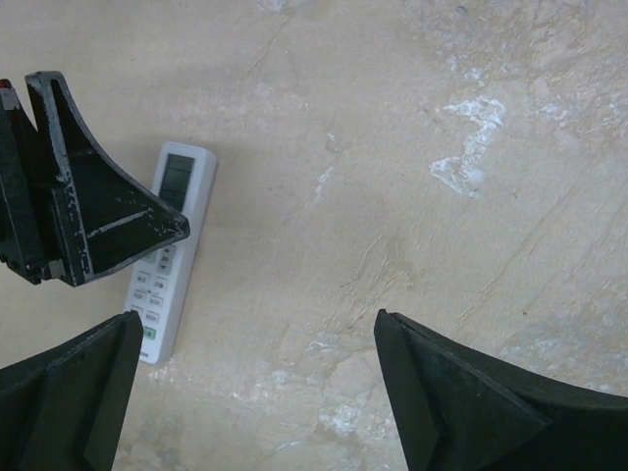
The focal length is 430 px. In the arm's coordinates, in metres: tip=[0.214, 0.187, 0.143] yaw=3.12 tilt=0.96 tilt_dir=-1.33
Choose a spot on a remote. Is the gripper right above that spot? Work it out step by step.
Remote: at (184, 172)
Where the gripper would land: (331, 302)
Error right in the picture ≈ -0.092 m
Error up in the picture ≈ 0.086 m
Picture right, in the arm's axes = (cos(yaw), sin(yaw)) = (cos(3.12), sin(3.12)) = (-1.000, 0.022)
Picture up, in the arm's axes = (-sin(yaw), cos(yaw)) = (-0.022, -1.000)
Move = error right × picture right + error up × picture up = -0.092 × (-1.000, 0.022) + 0.086 × (-0.022, -1.000) = (0.090, -0.088) m
New position = tip + move = (0.214, 0.187) + (0.090, -0.088) = (0.304, 0.099) m
Distance to move = √(0.090² + (-0.088)²) = 0.126 m
Lined up (within 0.02 m)? 0.126 ≥ 0.02, so no
